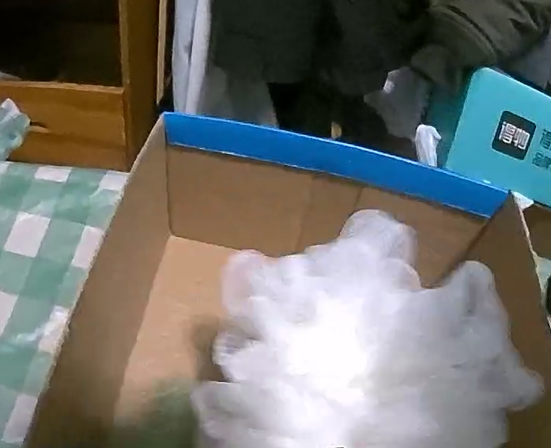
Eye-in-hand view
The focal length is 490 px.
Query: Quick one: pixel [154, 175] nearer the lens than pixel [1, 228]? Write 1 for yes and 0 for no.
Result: 1
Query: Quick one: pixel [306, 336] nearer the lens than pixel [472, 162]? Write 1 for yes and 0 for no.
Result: 1
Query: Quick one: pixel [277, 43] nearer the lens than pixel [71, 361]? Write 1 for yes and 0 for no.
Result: 0
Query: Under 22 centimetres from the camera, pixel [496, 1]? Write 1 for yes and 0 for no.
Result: 0
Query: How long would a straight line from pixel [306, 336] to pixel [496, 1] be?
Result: 48.8 centimetres
